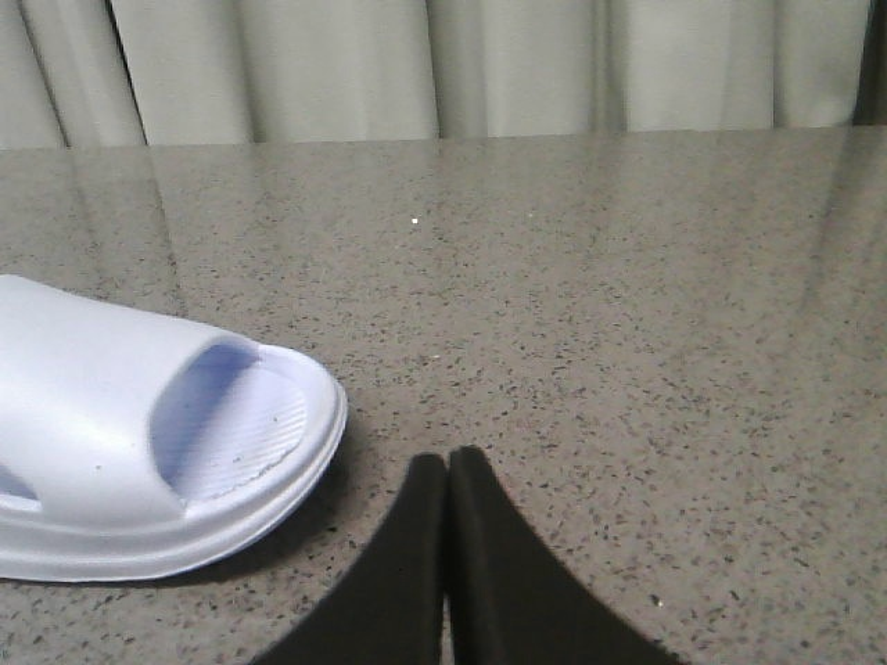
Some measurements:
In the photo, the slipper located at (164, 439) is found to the left of the gripper.
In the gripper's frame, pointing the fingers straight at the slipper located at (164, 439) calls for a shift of 0.082 meters left and 0.031 meters down.
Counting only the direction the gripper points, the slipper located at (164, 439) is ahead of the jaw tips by 0.074 meters.
